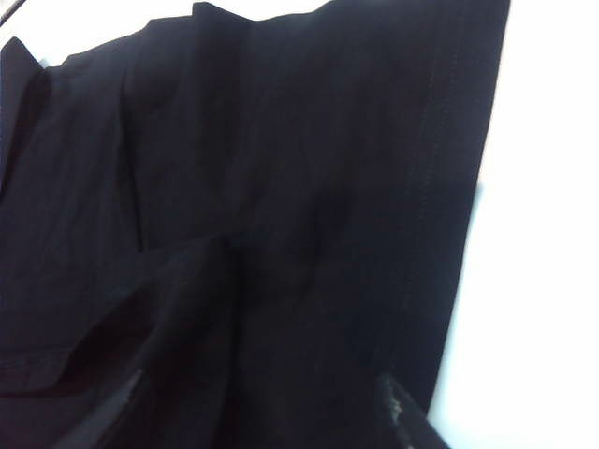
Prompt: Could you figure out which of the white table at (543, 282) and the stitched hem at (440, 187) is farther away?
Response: The stitched hem

